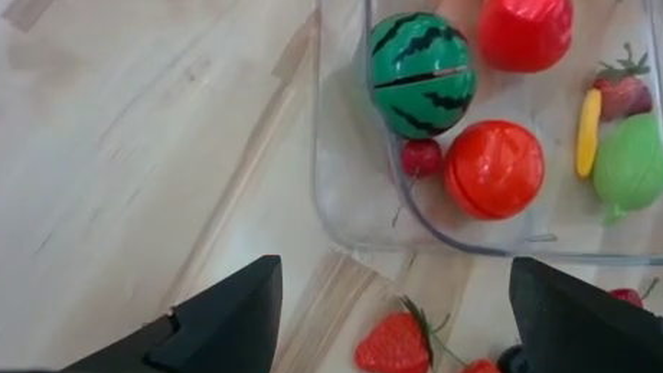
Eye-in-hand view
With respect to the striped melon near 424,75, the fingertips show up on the left side of the frame.
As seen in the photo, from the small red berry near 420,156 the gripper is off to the left.
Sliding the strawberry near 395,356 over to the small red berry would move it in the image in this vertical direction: up.
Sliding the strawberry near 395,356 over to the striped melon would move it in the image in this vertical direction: up.
